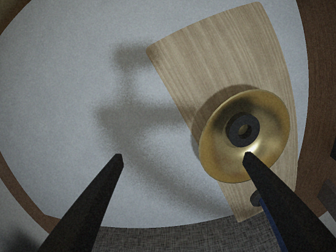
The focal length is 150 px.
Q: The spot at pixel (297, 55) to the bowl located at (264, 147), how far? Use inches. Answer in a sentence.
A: The straight-line distance between the spot at pixel (297, 55) and the bowl located at (264, 147) is 9.0 inches.
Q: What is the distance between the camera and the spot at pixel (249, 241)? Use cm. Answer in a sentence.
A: The estimated depth of the spot at pixel (249, 241) from the camera is 41.5 centimeters.
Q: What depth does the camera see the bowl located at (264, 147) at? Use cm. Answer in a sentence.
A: The estimated depth of the bowl located at (264, 147) from the camera is 28.3 centimeters.
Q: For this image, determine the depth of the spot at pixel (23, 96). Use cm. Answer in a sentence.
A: In camera coordinates, the spot at pixel (23, 96) has a depth of 26.6 centimeters.
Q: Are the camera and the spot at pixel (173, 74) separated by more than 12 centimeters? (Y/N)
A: Y
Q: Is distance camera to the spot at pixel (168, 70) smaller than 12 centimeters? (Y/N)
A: N
